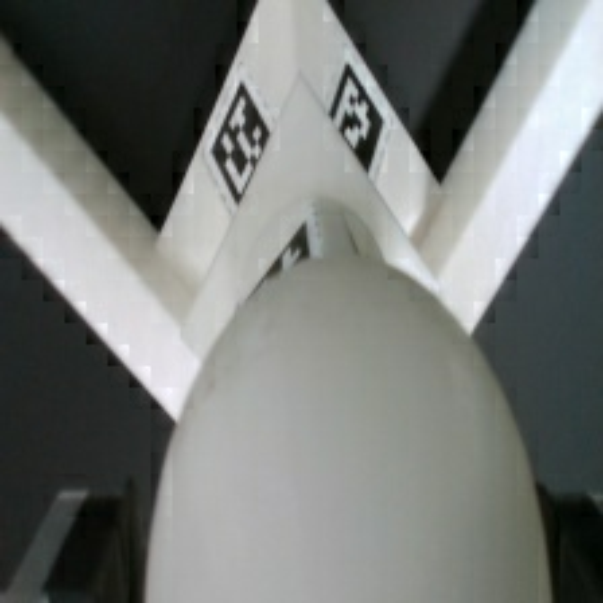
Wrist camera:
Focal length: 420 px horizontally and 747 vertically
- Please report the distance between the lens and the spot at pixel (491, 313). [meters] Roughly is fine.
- around 0.20 m
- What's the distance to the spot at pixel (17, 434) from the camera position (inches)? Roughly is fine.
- around 8 in
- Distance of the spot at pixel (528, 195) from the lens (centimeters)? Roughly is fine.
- around 16 cm
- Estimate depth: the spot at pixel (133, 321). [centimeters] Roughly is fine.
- around 16 cm
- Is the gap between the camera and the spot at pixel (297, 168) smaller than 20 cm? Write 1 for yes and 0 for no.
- 1
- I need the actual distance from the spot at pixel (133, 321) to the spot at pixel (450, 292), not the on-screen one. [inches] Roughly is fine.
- around 5 in
